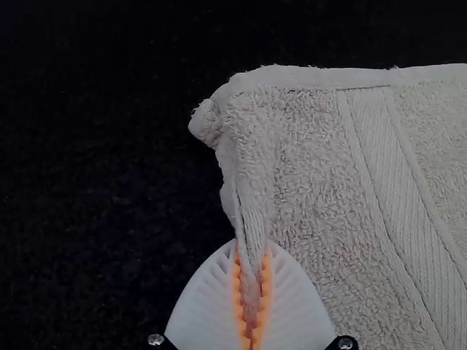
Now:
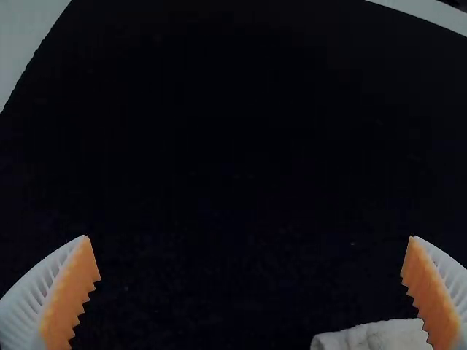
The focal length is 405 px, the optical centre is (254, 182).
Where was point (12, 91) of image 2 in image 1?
out of view
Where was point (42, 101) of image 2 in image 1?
out of view
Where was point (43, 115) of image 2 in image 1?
out of view
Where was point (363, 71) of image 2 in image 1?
out of view
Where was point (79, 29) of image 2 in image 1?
out of view
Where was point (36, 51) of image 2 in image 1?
out of view
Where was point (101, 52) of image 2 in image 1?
out of view
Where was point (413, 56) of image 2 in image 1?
out of view
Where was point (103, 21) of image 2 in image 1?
out of view
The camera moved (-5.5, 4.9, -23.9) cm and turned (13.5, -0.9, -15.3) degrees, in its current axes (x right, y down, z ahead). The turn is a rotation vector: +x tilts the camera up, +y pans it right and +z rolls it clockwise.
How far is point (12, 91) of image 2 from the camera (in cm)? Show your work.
In image 1: out of view, so can't triangulate
Depth ≈ 33.4 cm
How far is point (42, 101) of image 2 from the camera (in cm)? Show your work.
In image 1: out of view, so can't triangulate
Depth ≈ 33.3 cm
